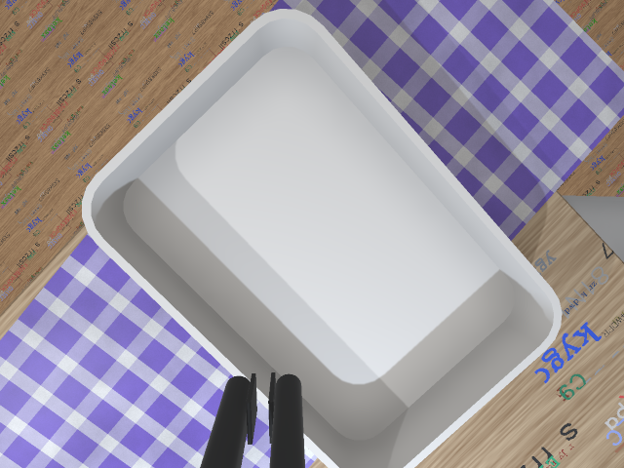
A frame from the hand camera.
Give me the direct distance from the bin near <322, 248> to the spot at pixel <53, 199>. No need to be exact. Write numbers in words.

One hundred six centimetres.

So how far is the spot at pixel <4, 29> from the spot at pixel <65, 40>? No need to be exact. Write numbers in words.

Sixteen centimetres.

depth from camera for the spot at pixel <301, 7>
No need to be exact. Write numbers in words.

Thirty-one centimetres.

